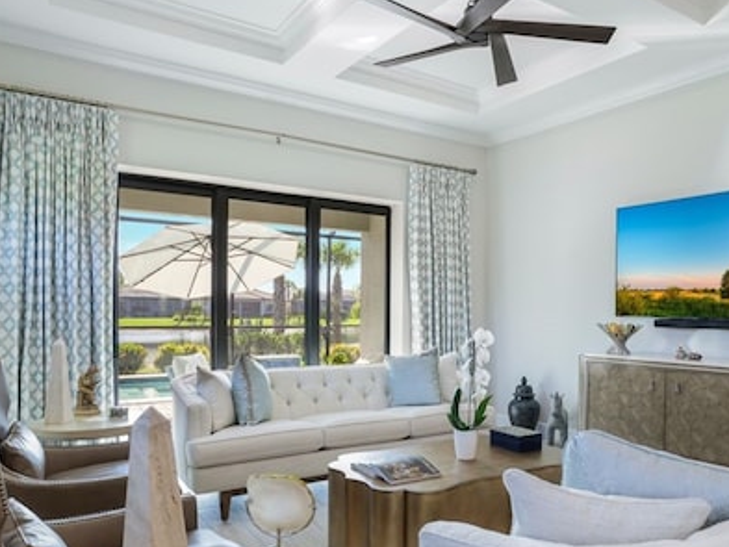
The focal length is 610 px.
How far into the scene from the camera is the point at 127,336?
15.5 ft

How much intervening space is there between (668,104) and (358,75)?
7.63ft

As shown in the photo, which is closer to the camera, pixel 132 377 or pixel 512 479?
pixel 512 479

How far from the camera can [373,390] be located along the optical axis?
179 inches

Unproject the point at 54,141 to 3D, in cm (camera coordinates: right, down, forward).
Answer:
(-192, -82, 425)

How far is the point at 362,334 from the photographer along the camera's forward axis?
5604 millimetres

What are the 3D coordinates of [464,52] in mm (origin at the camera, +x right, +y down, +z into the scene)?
(739, -1587, 4453)

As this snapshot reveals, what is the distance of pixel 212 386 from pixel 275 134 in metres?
2.18

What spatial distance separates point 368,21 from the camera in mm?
3781

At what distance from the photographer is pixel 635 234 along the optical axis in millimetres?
4427

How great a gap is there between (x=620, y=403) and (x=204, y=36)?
12.0 ft

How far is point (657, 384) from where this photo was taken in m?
3.71

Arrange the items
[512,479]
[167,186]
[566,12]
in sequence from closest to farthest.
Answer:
[512,479]
[566,12]
[167,186]

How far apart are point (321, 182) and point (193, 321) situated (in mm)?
1531

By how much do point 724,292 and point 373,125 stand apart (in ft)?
10.6

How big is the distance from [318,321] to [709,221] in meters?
3.20

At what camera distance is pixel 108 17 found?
3.98 metres

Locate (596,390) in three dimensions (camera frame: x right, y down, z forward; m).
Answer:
(1.67, 0.84, 4.17)

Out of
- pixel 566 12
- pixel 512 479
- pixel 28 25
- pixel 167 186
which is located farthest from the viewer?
pixel 167 186

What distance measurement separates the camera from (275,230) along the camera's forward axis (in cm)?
532

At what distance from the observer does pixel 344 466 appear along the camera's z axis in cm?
279

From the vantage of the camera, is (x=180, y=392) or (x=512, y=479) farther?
(x=180, y=392)

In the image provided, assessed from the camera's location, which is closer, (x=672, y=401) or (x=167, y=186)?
(x=672, y=401)
